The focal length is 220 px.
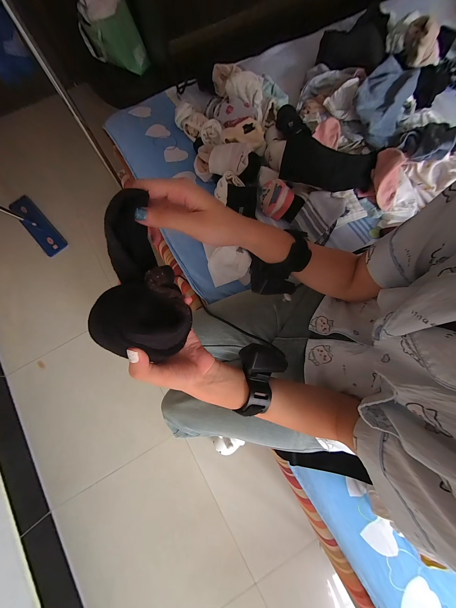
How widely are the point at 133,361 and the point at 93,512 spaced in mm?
1057

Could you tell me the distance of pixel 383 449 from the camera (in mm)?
233

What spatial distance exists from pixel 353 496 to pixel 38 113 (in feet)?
5.827

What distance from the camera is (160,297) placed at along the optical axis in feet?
0.668

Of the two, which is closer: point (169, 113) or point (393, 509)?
point (393, 509)

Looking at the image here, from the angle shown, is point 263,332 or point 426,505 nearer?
point 426,505

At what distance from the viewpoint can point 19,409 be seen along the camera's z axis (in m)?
0.948

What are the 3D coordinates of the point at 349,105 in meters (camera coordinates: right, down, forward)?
(0.300, -0.491, 0.543)

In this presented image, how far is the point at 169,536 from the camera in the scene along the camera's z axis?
33.64 inches

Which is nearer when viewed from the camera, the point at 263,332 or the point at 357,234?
the point at 263,332

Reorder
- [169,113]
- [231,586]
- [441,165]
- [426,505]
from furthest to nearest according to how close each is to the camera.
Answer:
[231,586] > [169,113] > [441,165] > [426,505]

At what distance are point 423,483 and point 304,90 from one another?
84.3 centimetres

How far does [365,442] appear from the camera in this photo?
25.5cm

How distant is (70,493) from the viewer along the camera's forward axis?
840 millimetres

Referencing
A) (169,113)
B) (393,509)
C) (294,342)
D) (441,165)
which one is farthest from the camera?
(169,113)

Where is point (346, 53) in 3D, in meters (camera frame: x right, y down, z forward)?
(0.337, -0.713, 0.625)

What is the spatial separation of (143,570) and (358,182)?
141.5 centimetres

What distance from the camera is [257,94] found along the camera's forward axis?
0.501 m

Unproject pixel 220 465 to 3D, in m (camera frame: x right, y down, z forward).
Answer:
(-0.031, 0.664, 0.902)

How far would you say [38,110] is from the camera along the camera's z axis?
1002 millimetres

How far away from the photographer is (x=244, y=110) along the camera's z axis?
499 millimetres

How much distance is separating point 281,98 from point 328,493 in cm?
93.1

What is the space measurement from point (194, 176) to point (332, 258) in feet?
1.464
